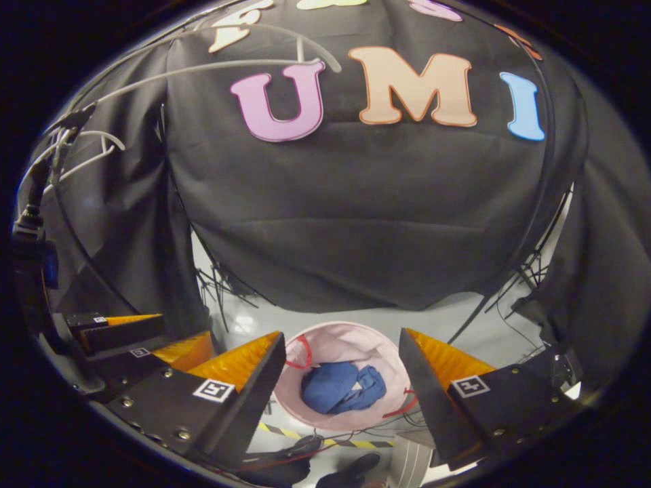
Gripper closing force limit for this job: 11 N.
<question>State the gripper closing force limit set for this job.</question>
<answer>11 N</answer>
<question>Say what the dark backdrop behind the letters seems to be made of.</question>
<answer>It seems to be made of black fabric.</answer>
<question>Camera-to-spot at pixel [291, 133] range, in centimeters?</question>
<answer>~55.0 cm.</answer>
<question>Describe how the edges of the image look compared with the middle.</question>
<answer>The edges fall off into a dark, rounded border, while the middle is well lit.</answer>
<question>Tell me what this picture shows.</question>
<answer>A fisheye view from a gripper shows its two jaws around a pink basket holding blue cloth, with black drapes and large colourful letters behind.</answer>
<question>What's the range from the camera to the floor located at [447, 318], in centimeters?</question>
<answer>~97.6 cm.</answer>
